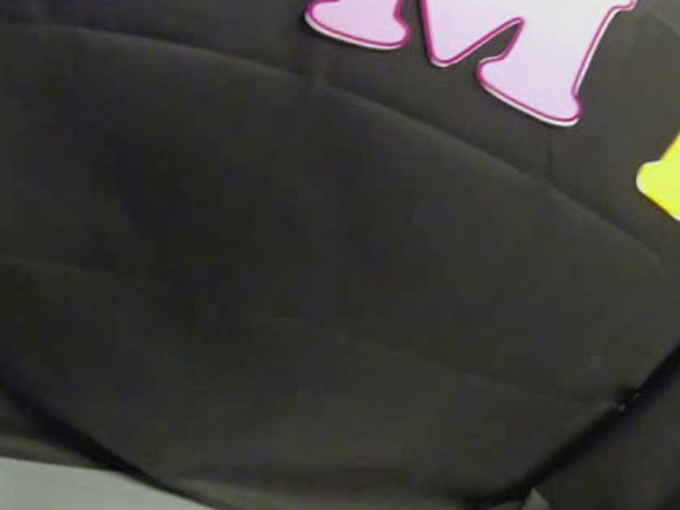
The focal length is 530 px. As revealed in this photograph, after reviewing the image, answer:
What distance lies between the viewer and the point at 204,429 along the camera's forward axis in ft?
2.312

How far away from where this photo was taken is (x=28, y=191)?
507 mm

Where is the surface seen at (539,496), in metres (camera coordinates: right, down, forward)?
(0.323, 0.386, 0.669)

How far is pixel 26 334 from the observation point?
590mm

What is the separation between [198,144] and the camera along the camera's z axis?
0.518m

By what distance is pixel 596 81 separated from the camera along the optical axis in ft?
1.799

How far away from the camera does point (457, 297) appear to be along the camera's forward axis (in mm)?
622

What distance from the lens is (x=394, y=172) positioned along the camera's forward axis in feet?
1.793

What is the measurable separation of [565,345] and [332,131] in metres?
0.419

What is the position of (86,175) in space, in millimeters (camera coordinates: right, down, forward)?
(-264, -111, 512)

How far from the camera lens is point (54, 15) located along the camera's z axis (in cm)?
42.3

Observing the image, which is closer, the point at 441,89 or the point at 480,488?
the point at 441,89

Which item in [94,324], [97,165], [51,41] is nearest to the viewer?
[51,41]

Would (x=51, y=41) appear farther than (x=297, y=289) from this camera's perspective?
No

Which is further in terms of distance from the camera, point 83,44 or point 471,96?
point 471,96

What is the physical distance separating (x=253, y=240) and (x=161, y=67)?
9.35 inches

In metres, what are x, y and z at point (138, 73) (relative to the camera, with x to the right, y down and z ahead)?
(-0.186, -0.219, 0.470)

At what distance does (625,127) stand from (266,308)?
52.7 cm

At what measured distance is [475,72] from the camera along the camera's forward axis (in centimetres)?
51.8

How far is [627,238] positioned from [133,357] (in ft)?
2.169

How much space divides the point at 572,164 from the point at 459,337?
0.942 feet

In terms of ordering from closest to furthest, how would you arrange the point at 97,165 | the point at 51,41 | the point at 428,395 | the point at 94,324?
the point at 51,41
the point at 97,165
the point at 94,324
the point at 428,395

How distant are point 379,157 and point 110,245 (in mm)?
315
